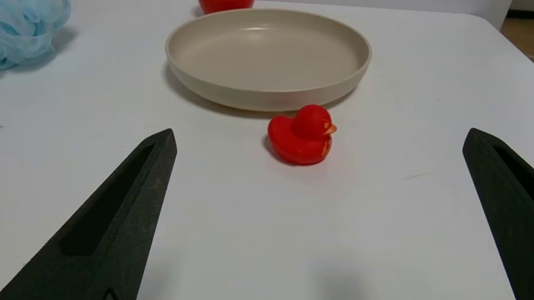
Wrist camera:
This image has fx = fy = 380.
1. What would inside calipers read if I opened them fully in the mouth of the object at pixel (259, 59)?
202mm
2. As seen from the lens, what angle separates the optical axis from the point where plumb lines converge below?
52 degrees
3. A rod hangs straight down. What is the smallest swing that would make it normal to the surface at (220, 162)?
0 degrees
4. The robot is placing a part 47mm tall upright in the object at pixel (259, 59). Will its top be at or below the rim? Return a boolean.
false
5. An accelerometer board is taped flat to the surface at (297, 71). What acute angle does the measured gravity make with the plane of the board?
89 degrees
